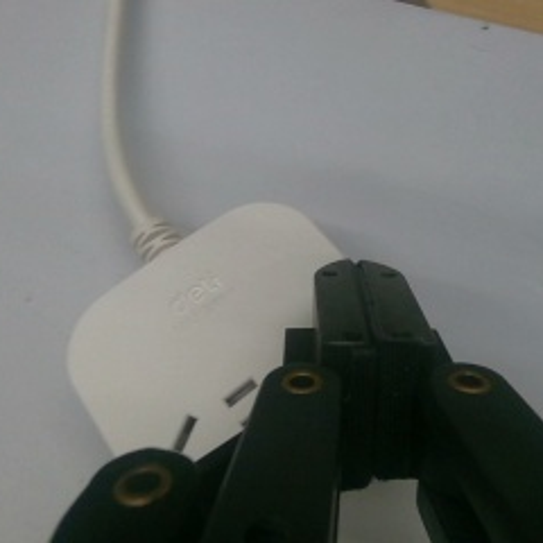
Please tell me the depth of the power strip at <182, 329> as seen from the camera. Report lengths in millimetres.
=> about 115 mm
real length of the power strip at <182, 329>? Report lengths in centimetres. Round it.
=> about 7 cm
